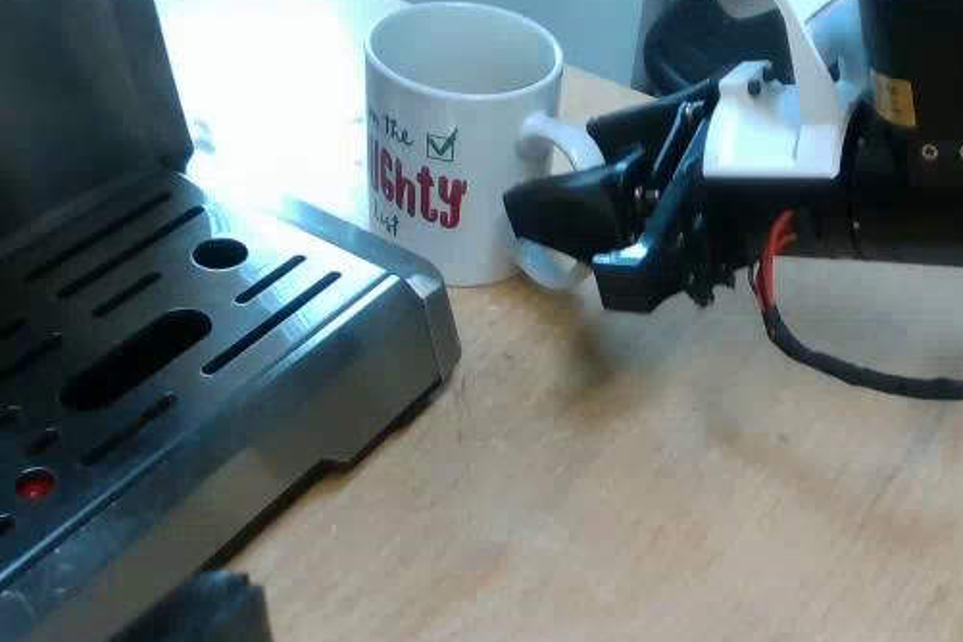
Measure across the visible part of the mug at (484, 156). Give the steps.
Physical size ≈ 12.0 cm
Edge pixels: (482, 4), (487, 282)
Apparent size = sqrt((487 - 482)^2 + (282 - 4)^2) = 278 px
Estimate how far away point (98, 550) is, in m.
0.321
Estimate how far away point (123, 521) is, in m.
0.328
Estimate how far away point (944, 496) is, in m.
0.449
